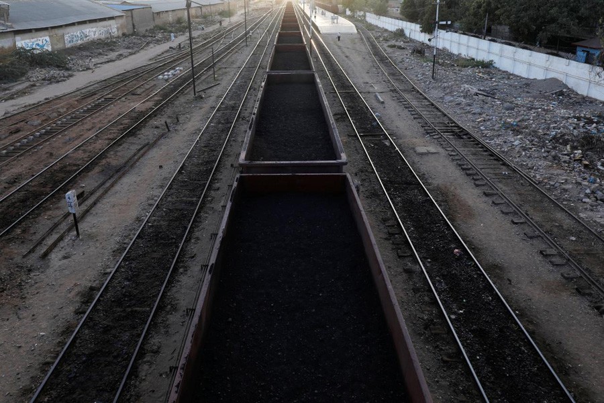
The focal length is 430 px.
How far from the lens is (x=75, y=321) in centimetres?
723

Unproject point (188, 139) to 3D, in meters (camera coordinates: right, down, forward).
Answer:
(-4.23, -2.32, 15.96)

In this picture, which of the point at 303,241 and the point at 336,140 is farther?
the point at 336,140

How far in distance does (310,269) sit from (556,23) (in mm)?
31209

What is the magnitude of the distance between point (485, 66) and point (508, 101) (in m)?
9.76

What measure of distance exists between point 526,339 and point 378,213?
4606mm

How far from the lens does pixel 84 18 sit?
124 ft

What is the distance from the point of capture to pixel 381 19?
58.8 meters

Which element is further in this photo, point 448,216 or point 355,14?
point 355,14

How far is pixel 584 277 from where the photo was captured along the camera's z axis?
8.31 m

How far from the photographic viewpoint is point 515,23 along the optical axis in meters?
30.6

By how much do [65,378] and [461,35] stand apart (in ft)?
116

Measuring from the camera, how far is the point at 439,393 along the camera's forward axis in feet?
19.8

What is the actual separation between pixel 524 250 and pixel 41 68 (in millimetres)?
30764

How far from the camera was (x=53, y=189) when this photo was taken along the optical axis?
11852 mm

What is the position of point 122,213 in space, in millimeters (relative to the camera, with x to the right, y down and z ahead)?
(-4521, 296, 10758)

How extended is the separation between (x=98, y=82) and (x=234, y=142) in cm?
1445

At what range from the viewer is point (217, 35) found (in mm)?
48438

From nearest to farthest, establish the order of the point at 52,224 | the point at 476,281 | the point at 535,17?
the point at 476,281 < the point at 52,224 < the point at 535,17

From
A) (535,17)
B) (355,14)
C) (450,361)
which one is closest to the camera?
(450,361)

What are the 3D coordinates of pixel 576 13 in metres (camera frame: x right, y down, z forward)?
(18.81, -12.87, 29.31)

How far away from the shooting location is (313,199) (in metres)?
8.98

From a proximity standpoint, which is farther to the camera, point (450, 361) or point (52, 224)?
point (52, 224)
